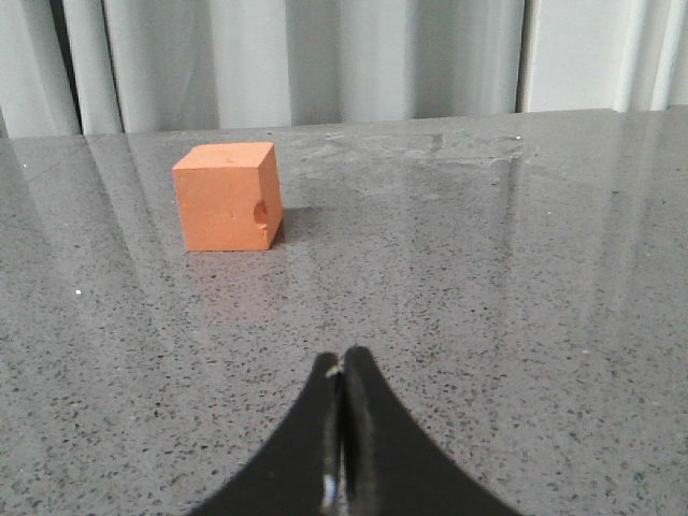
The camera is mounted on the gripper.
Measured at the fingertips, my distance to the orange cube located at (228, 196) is 264 mm.
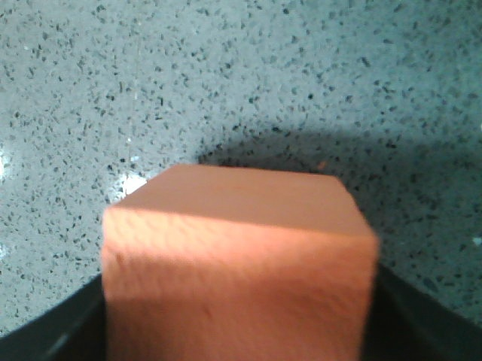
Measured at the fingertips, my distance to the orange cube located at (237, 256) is 36 mm.
